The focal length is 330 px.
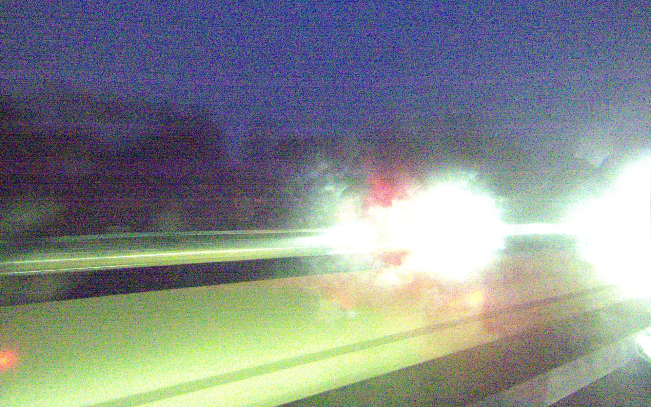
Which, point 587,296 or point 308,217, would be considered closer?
point 587,296

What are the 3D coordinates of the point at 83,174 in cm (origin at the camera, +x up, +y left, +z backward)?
(293, 2394, -3269)

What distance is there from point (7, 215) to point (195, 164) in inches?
558

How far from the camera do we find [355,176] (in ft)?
161

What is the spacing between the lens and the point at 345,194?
44504 millimetres

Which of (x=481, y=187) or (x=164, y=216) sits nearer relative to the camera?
(x=164, y=216)

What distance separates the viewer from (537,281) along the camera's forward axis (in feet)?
15.0

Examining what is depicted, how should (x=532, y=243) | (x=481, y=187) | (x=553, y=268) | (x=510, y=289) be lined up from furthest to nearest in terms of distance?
(x=481, y=187), (x=532, y=243), (x=553, y=268), (x=510, y=289)

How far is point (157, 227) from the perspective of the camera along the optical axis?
29.0 metres

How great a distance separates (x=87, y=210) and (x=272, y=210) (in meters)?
16.6

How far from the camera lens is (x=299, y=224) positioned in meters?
36.2

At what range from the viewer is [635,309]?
5.05m

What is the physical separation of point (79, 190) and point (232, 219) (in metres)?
14.7

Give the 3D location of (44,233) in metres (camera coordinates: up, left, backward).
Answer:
(-1.82, 19.23, -22.68)

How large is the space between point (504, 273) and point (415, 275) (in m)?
1.54

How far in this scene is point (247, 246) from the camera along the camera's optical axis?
59.6ft

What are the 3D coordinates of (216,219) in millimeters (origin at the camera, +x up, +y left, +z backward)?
(-1261, 10770, -32159)

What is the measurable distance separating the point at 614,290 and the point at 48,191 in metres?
38.5

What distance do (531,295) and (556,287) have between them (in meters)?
0.69

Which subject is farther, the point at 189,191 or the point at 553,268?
the point at 189,191

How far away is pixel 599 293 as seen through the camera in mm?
5275

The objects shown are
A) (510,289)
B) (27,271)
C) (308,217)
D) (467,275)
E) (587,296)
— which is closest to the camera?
(467,275)

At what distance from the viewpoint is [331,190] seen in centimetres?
4725
